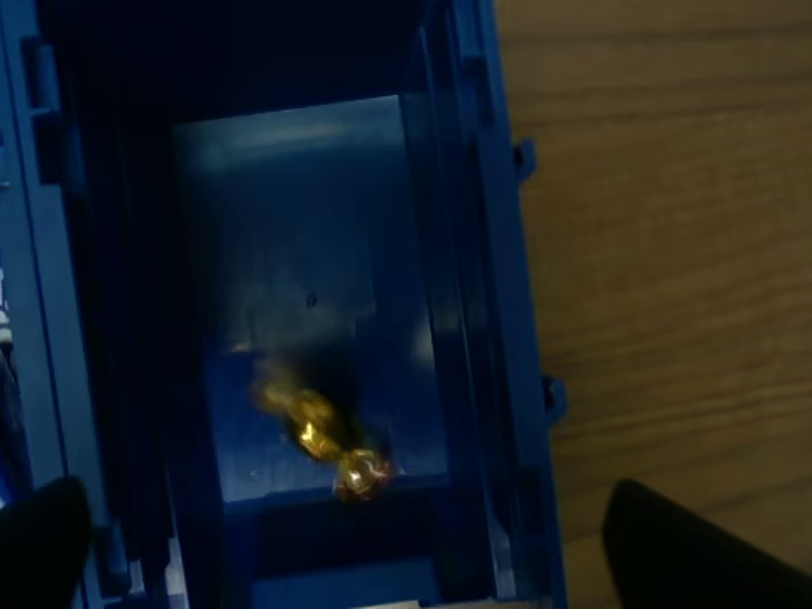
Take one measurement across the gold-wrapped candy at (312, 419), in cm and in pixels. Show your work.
Real size ≈ 5.9 cm
Opposite edges: (264, 366), (377, 491)
Size in the image = √((377 − 264)² + (491 − 366)²) = 169 px
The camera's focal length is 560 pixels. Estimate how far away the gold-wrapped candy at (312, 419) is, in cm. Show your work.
Distance from the camera = focal length × real size ÷ size in the image = 560 × 5.9 ÷ 169 = 19.6 cm
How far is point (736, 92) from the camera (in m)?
0.204
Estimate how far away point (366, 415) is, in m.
0.194
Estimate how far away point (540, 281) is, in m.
0.201
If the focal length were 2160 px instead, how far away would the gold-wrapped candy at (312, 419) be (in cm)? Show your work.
Distance from the camera = focal length × real size ÷ size in the image = 2160 × 5.9 ÷ 169 = 75.4 cm
